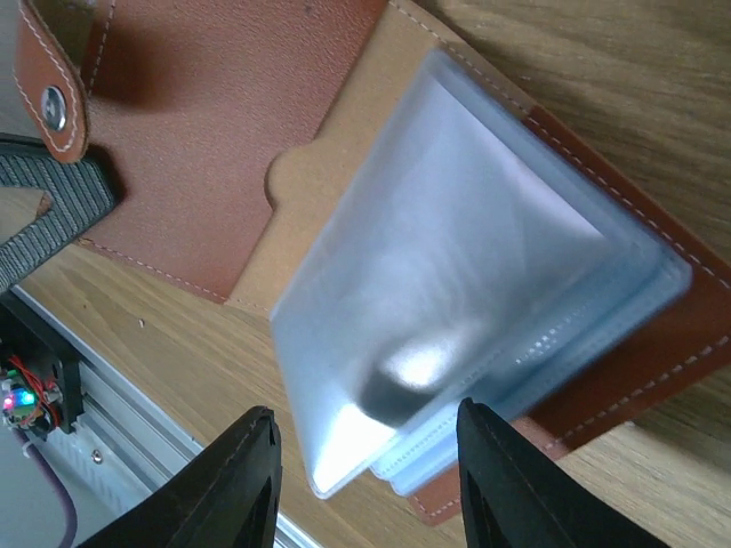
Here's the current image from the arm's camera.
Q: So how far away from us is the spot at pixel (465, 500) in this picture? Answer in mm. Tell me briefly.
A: Roughly 93 mm.
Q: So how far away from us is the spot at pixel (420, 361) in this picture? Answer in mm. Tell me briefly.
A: Roughly 98 mm.
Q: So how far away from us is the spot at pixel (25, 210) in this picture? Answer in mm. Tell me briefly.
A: Roughly 267 mm.
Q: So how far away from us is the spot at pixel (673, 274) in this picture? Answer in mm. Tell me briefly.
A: Roughly 74 mm.
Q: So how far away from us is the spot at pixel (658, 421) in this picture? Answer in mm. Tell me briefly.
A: Roughly 98 mm.
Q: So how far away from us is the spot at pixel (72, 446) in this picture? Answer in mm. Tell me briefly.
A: Roughly 321 mm.
